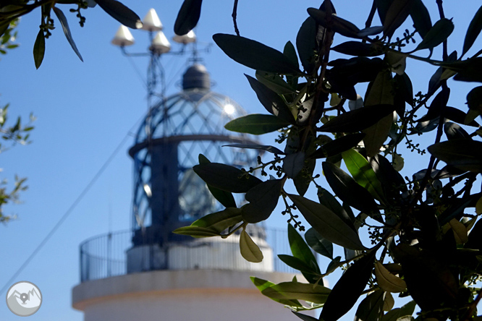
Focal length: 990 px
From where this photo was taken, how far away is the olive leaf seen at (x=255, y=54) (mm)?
643 mm
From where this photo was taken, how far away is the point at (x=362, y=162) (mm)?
670 mm
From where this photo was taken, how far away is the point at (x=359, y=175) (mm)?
669 mm
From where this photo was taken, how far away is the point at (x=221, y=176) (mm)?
650 mm
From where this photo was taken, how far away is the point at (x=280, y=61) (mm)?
644 mm
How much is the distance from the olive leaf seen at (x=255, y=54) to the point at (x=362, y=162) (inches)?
4.1 in
